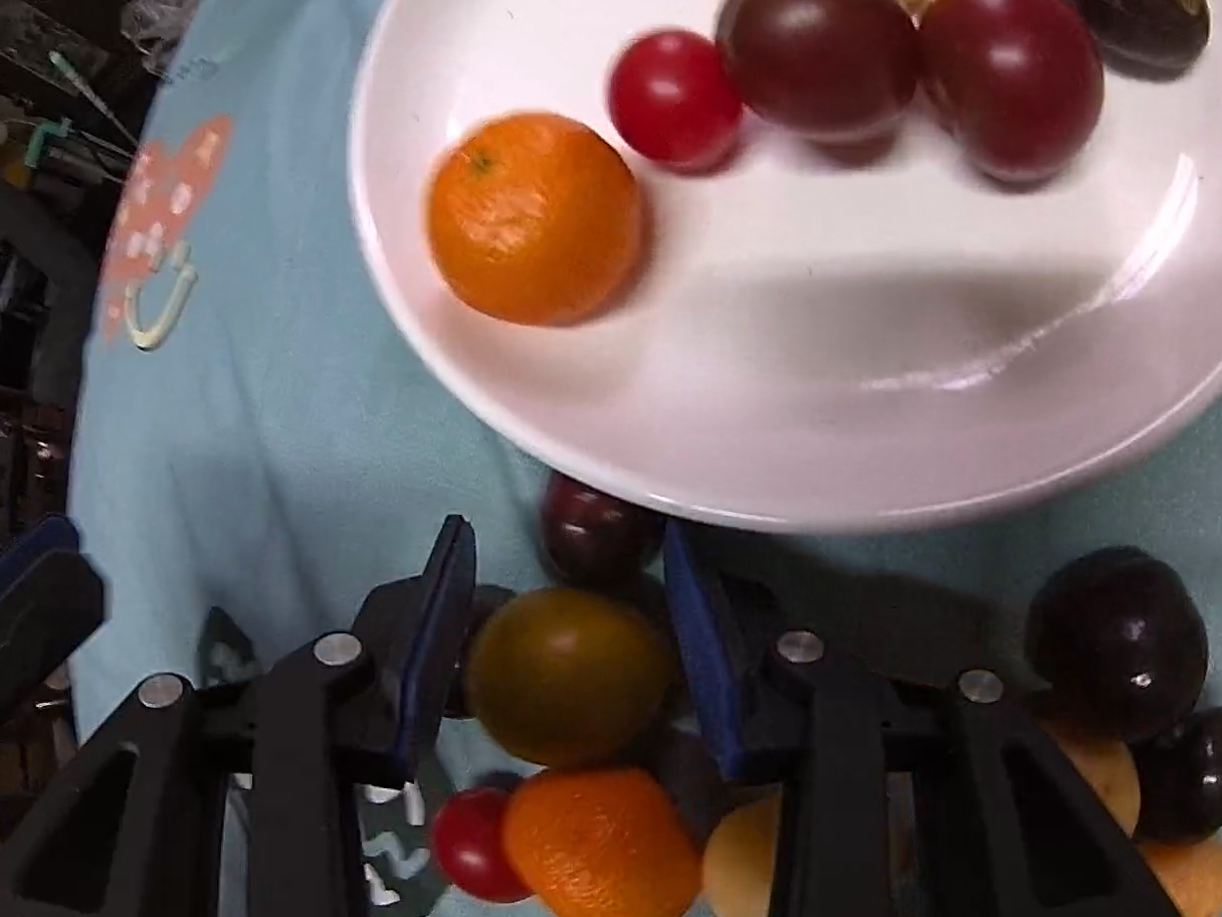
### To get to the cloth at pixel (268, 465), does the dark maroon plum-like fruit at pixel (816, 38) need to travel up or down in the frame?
Down

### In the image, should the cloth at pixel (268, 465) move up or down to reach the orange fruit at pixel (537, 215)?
Up

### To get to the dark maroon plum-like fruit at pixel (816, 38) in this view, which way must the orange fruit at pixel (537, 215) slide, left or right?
Right

